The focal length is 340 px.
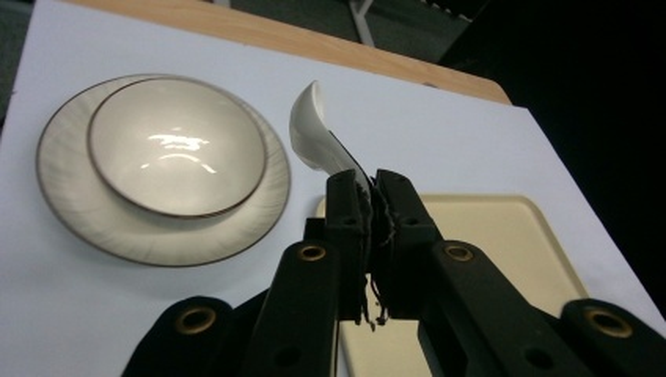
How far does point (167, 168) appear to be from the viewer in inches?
11.05

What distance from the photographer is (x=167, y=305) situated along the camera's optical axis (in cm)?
24.0

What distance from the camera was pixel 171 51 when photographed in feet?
1.197

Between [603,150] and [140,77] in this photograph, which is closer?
[140,77]

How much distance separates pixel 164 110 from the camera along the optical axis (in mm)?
260

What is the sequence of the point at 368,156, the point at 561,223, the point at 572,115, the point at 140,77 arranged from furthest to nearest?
the point at 572,115 > the point at 561,223 > the point at 368,156 > the point at 140,77

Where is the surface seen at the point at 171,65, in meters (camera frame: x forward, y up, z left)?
(0.355, 0.129, 0.169)

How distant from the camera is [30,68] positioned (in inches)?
11.30

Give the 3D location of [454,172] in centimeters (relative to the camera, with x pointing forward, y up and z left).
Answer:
(48.2, 2.4, -17.2)

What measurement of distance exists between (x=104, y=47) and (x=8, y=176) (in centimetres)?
15.8

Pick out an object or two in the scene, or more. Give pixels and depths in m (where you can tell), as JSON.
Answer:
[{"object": "spoon", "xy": [314, 131]}, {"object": "cream bowl", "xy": [176, 145], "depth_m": 0.281}]

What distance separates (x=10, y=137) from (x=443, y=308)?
1.075 ft

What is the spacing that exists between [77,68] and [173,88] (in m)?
0.126

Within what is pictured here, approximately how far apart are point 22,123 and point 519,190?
23.66 inches

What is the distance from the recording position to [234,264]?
277mm

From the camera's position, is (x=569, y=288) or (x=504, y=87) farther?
(x=504, y=87)

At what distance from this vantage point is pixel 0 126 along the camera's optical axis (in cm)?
25.8

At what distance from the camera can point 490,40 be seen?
1.411m
